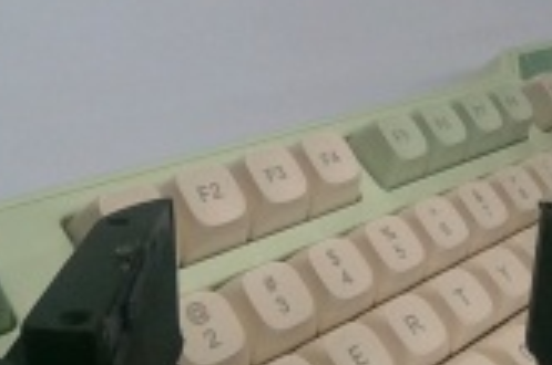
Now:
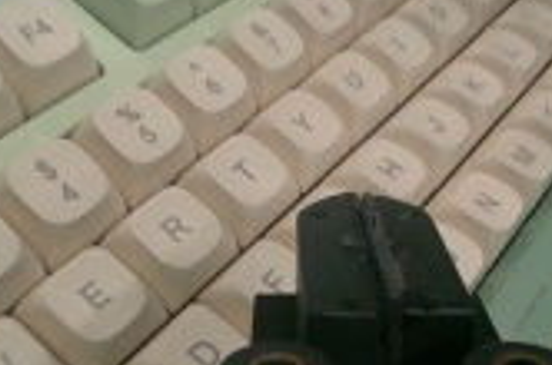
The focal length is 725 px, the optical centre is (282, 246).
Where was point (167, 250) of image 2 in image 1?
[408, 338]
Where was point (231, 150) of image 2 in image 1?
[454, 278]
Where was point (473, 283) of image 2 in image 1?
out of view
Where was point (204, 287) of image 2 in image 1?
out of view
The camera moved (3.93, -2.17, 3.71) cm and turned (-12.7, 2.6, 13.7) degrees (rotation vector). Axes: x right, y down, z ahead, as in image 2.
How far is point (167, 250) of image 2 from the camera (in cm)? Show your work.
Match in image 1: (408, 338)
Lens distortion: small
Corrected for the turn = (408, 338) rotated by (12.7, -2.6, -13.7) degrees = (374, 150)
Disparity in x = 374 − 167 = 207 px
Pixels from centre = 374 − 282 = 92 px
Depth = (focal length × move right − pixels from centre × move ahead) / disparity = (725 × 3.93 − 92 × 3.71) / 207 = (2849.25 − 341.32) / 207 = 2507.93 / 207 = 12.1 cm
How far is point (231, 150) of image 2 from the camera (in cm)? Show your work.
Match in image 1: (454, 278)
Lens distortion: small
Corrected for the turn = (454, 278) rotated by (12.7, -2.6, -13.7) degrees = (406, 79)
Disparity in x = 406 − 231 = 175 px
Pixels from centre = 406 − 282 = 124 px
Depth = (focal length × move right − pixels from centre × move ahead) / disparity = (725 × 3.93 − 124 × 3.71) / 175 = (2849.25 − 460.04) / 175 = 2389.21 / 175 = 13.7 cm
